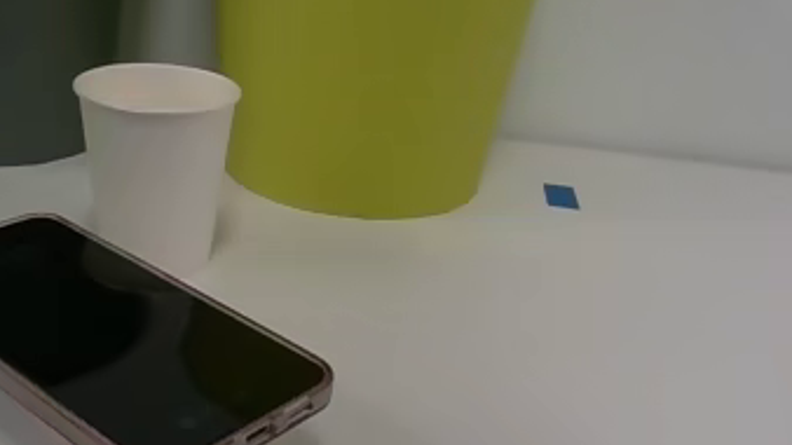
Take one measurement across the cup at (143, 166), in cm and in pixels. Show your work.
Real size ≈ 6.0 cm
Endpoints: (84, 156), (220, 180)
Apparent size = √((220 − 84)² + (180 − 156)²) = 138 px
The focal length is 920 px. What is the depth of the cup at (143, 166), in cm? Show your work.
Distance = focal length × real size ÷ apparent size = 920 × 6.0 ÷ 138 = 40.0 cm
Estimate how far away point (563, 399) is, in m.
0.365
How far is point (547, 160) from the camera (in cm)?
61.7
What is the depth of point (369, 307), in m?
0.418
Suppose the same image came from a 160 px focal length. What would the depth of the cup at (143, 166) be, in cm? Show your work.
Distance = focal length × real size ÷ apparent size = 160 × 6.0 ÷ 138 = 7.0 cm
